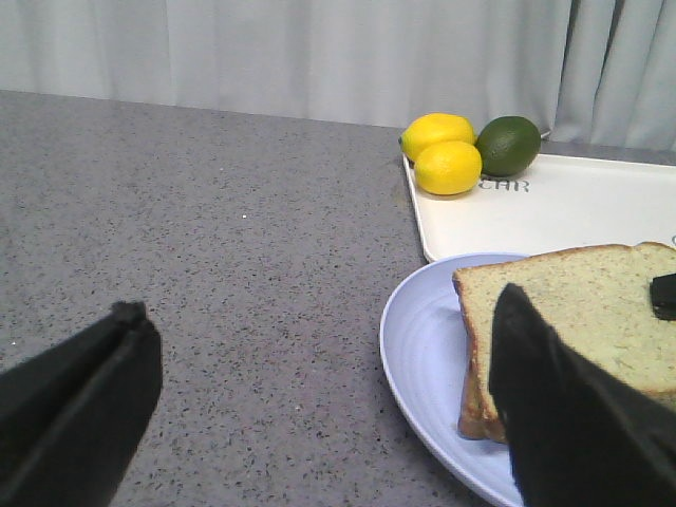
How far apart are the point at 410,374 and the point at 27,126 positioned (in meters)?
0.549

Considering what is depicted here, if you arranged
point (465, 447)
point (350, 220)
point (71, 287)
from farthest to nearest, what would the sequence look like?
point (350, 220), point (71, 287), point (465, 447)

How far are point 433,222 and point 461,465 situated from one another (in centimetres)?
28.3

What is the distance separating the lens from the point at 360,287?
408 mm

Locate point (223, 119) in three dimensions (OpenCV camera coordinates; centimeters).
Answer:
(-15.4, -14.7, 69.1)

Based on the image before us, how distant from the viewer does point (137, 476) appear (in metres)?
0.262

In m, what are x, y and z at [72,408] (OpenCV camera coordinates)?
(-0.037, 0.024, 0.072)

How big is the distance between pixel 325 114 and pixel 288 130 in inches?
2.78

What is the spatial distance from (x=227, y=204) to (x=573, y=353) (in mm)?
445

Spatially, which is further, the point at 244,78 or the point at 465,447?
the point at 244,78

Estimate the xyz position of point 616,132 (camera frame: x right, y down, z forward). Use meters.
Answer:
(0.389, -0.137, 0.732)

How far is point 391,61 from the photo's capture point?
686mm

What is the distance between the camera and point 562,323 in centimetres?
30.4

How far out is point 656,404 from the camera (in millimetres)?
72

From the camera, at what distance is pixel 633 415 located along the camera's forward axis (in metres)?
0.069

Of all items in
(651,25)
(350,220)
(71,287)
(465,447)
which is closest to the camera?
(465,447)

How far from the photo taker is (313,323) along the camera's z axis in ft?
1.209

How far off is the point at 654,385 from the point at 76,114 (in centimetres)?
67.1

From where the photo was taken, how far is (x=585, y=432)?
76mm

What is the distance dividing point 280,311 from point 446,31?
45.7 centimetres

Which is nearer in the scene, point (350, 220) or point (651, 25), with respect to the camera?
point (350, 220)

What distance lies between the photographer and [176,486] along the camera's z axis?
0.259 m
